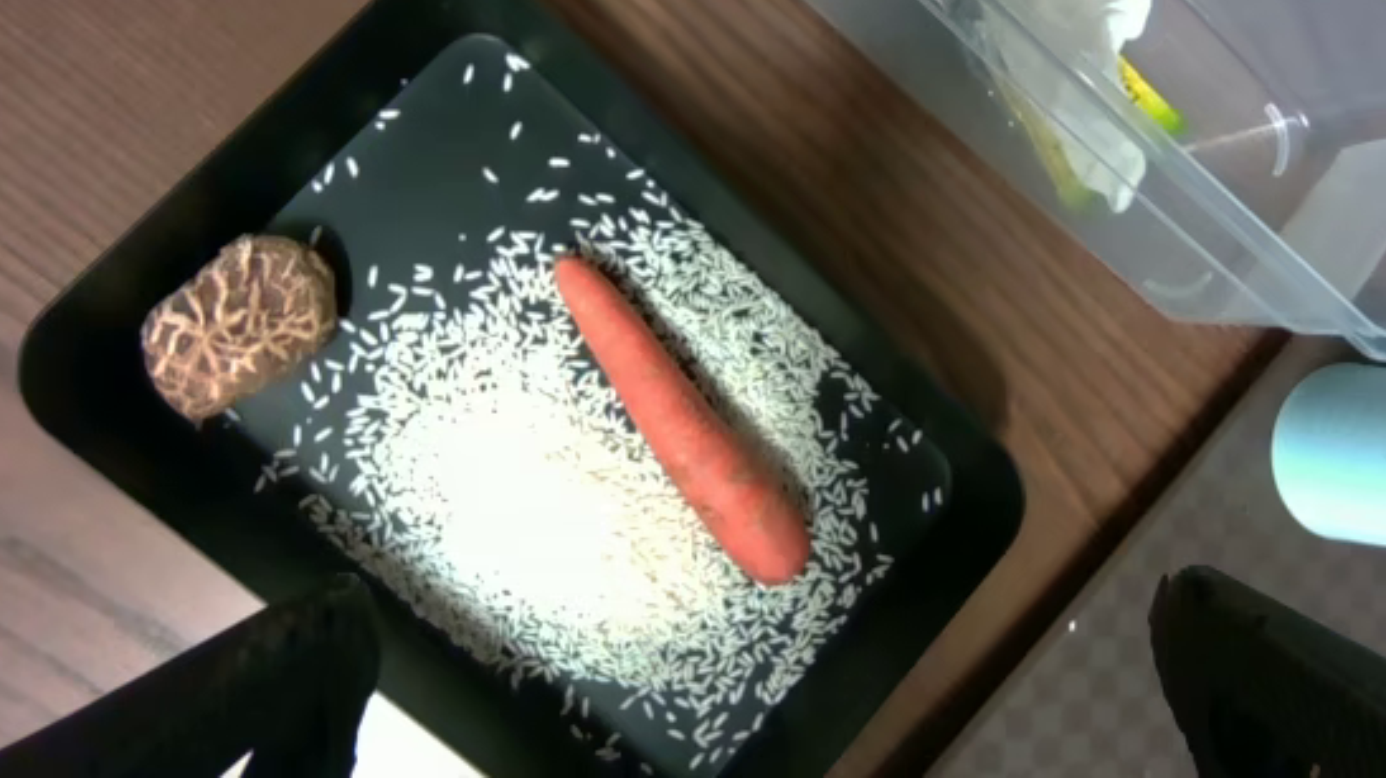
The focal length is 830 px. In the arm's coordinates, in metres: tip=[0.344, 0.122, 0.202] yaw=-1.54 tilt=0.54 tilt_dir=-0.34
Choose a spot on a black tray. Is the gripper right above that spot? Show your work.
Black tray: pixel (181, 465)
Spot straight below the gripper: (643, 443)
Offset right in the image ≈ -0.149 m
Offset up in the image ≈ -0.006 m
Image right, in the arm's axes = (cos(yaw), sin(yaw)) = (cos(-1.54), sin(-1.54)) = (0.031, -1.000)
Image up, in the arm's axes = (-sin(yaw), cos(yaw)) = (1.000, 0.031)
Move = offset right · image right + offset up · image up = -0.149 · (0.031, -1.000) + (-0.006) · (1.000, 0.031) = (-0.011, 0.149) m
Target = tip + move = (0.344, 0.122) + (-0.011, 0.149) = (0.333, 0.271) m
Distance to move = √((-0.011)² + 0.149²) = 0.149 m
Lined up (within 0.02 m)? 0.149 ≥ 0.02, so no
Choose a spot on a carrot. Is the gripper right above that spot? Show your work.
Carrot: pixel (725, 482)
Spot straight below the gripper: (643, 443)
Offset right in the image ≈ 0.027 m
Offset up in the image ≈ -0.012 m
Image right, in the arm's axes = (cos(yaw), sin(yaw)) = (cos(-1.54), sin(-1.54)) = (0.031, -1.000)
Image up, in the arm's axes = (-sin(yaw), cos(yaw)) = (1.000, 0.031)
Move = offset right · image right + offset up · image up = 0.027 · (0.031, -1.000) + (-0.012) · (1.000, 0.031) = (-0.011, -0.027) m
Target = tip + move = (0.344, 0.122) + (-0.011, -0.027) = (0.333, 0.095) m
Distance to move = √((-0.011)² + (-0.027)²) = 0.029 m
Lined up (within 0.02 m)? 0.029 ≥ 0.02, so no
